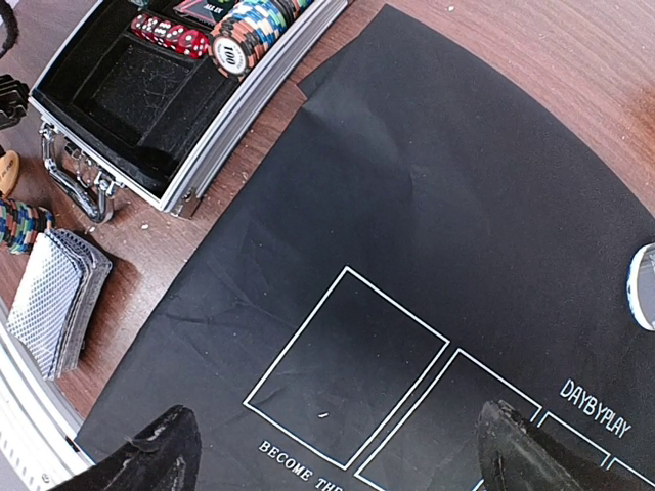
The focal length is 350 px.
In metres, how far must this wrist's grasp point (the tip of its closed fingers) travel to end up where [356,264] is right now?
0.101

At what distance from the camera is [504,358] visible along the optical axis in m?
0.172

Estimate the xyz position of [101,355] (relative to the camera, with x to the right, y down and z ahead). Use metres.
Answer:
(-0.160, 0.078, 0.197)

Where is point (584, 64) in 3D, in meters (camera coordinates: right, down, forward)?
(0.193, -0.136, 0.193)

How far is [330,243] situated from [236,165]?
0.078 metres

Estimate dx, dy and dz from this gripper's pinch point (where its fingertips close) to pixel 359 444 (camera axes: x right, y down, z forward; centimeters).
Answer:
(1.4, 5.8, 8.1)

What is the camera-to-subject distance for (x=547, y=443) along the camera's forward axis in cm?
6.1

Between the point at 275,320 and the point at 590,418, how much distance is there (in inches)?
8.22

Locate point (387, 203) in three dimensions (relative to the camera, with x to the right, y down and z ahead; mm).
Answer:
(29, -21, 185)

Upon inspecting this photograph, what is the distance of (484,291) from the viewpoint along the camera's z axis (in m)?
0.178

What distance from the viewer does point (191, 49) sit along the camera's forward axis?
20.2cm

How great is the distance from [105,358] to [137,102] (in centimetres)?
18.4

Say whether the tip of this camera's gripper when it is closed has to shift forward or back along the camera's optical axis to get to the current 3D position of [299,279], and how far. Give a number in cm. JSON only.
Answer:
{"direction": "forward", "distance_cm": 8.9}

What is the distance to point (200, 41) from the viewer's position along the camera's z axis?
202 millimetres

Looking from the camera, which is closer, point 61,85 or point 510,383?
point 510,383

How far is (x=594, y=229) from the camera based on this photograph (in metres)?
0.175

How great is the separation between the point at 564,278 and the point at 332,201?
144 mm

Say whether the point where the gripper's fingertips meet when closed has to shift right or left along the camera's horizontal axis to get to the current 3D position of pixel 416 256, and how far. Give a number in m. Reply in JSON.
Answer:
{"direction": "right", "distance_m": 0.043}

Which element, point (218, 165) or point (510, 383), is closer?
point (510, 383)

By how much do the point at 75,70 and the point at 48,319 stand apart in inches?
8.25

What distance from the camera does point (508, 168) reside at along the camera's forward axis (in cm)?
18.3

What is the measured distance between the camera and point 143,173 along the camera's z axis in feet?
0.563

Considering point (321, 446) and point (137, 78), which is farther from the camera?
point (137, 78)

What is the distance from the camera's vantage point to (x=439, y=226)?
0.599 ft

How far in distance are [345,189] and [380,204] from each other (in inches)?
0.80
